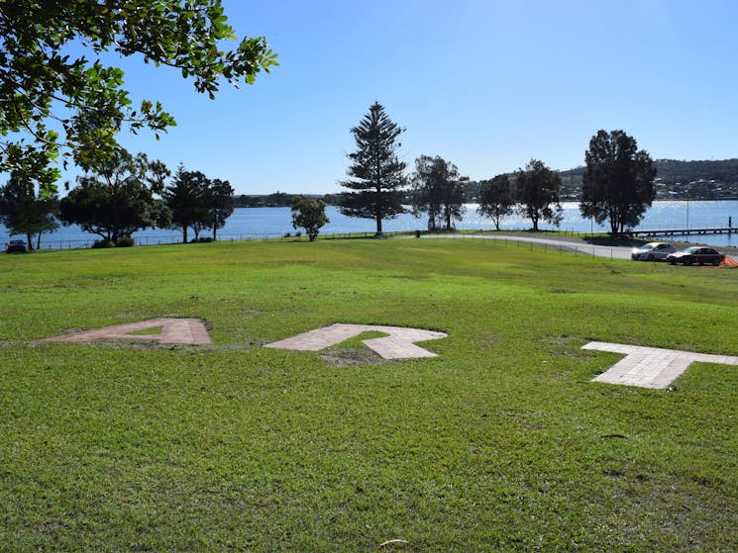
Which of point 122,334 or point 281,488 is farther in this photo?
point 122,334

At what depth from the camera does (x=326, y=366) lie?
8.96 metres

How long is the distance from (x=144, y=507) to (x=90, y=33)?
388cm

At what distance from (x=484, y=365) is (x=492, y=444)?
3051 millimetres

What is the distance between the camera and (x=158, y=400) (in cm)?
727

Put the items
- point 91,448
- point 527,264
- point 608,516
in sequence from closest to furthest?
point 608,516, point 91,448, point 527,264

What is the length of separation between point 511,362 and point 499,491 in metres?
4.26

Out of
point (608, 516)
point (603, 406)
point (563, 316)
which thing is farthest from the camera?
point (563, 316)

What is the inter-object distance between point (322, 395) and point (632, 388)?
4103 millimetres

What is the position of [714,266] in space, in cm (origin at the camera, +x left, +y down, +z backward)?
(-2235, -64, -3838)

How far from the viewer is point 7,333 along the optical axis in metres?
11.1

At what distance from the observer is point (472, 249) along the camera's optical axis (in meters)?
49.4

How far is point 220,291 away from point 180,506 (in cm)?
1352

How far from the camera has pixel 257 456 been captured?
5688 millimetres

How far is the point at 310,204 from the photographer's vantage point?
66.7 metres

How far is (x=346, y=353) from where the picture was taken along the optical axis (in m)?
9.84

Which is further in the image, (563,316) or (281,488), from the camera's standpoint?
(563,316)

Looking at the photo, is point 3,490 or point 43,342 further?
point 43,342

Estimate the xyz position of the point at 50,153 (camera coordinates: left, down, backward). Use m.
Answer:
(2.84, -1.09, -5.29)

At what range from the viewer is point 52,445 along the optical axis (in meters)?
5.91

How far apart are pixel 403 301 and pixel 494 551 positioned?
464 inches

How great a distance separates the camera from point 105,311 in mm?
13922

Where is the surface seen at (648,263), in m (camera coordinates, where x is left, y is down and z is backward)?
(-18.75, -0.86, -39.84)
